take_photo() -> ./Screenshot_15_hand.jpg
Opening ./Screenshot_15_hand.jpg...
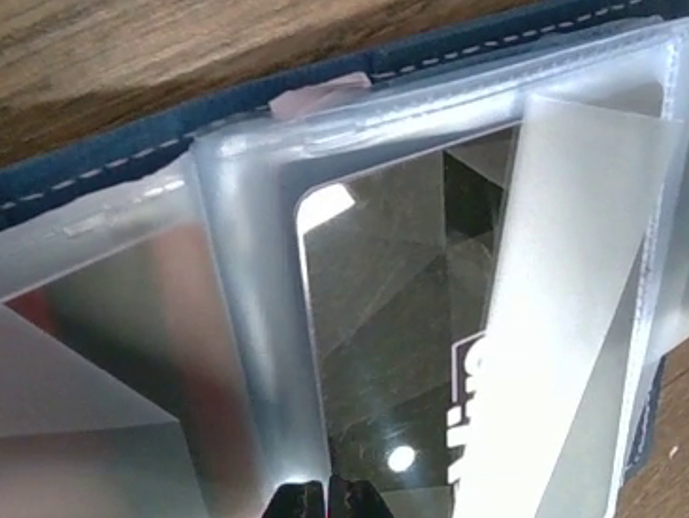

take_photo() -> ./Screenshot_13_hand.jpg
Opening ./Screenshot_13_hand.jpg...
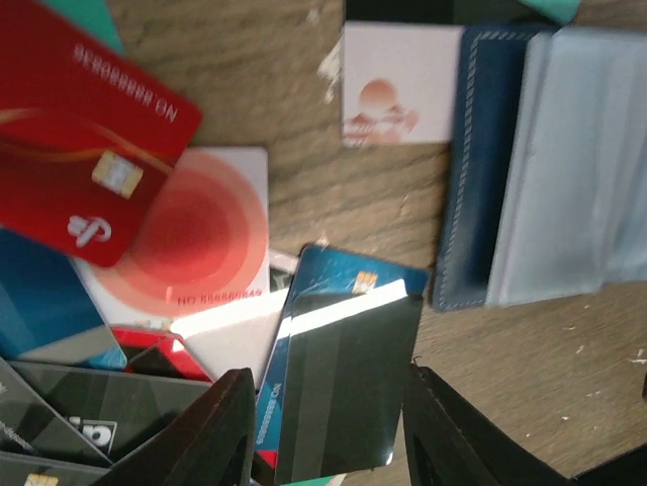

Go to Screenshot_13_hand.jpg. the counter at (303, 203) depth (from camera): 13 cm
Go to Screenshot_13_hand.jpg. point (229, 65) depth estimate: 11 cm
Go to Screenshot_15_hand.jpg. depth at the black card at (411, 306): 9 cm
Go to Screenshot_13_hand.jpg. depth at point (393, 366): 17 cm
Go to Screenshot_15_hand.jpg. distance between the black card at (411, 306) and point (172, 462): 3 cm
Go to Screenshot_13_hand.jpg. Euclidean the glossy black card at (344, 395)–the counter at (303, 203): 8 cm
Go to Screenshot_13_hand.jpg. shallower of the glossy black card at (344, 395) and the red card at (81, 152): the red card
